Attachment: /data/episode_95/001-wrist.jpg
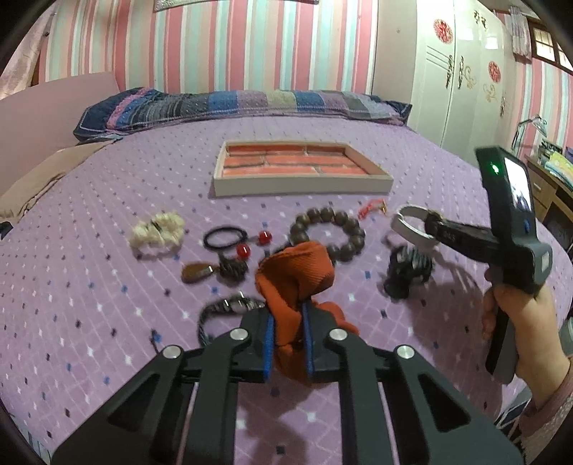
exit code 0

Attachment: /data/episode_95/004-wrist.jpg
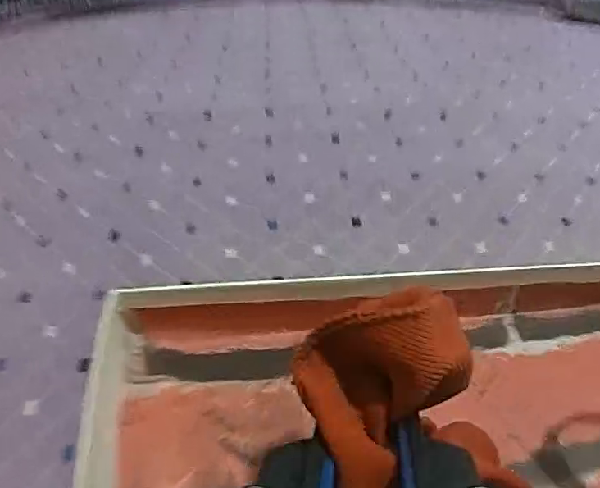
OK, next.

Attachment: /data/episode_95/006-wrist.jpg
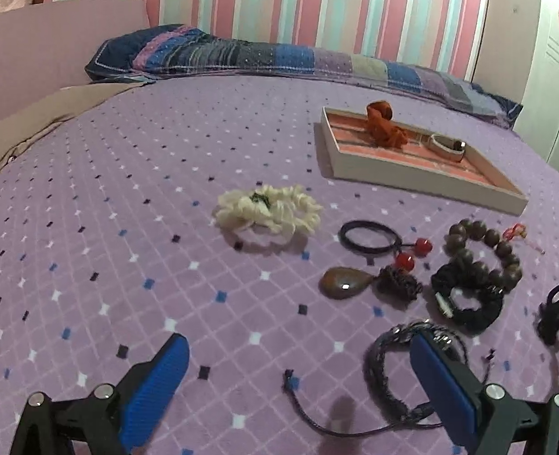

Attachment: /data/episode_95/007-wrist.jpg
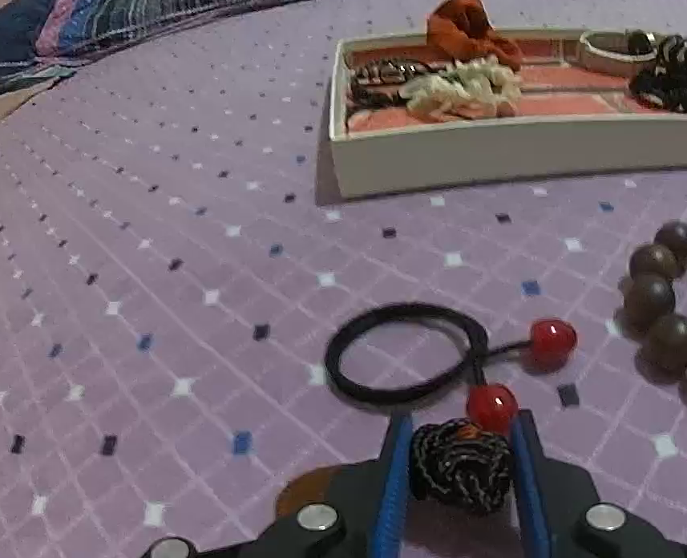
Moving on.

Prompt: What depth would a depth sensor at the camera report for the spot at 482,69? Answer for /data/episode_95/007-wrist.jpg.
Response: Roughly 32.2cm from the viewpoint.

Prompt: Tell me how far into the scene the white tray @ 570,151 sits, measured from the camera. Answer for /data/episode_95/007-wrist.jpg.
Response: It's 23.2cm away.

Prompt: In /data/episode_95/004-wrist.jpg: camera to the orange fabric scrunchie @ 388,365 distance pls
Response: Roughly 9.3cm.

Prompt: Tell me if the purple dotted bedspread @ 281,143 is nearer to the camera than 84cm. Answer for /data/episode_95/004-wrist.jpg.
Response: Yes.

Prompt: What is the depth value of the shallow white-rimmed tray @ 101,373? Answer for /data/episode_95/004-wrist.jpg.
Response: 19.8cm from the camera.

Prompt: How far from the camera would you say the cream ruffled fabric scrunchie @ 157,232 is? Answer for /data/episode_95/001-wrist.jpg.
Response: I'd estimate 21.2cm.

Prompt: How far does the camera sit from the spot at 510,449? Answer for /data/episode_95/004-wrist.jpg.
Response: Close to 20.4cm.

